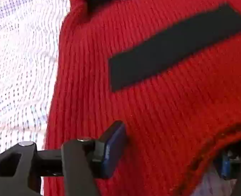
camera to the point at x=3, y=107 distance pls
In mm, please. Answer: About 294 mm.
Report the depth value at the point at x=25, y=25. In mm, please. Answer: About 398 mm.
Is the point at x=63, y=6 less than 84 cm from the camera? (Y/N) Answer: Y.
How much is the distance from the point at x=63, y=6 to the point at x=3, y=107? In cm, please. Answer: About 18.8 cm.
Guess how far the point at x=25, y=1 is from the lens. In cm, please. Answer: About 45.8 cm.
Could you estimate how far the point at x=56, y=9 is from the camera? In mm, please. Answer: About 387 mm.
